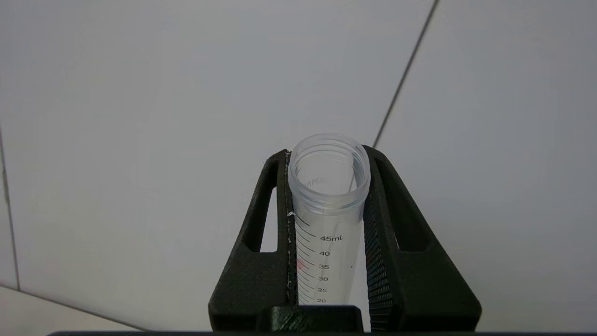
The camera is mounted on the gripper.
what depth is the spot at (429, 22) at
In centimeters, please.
25.4

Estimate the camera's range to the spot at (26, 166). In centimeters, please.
35.3

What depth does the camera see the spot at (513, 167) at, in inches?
11.8

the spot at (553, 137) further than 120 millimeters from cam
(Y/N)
Y.

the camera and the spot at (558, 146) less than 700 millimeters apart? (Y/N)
Y.

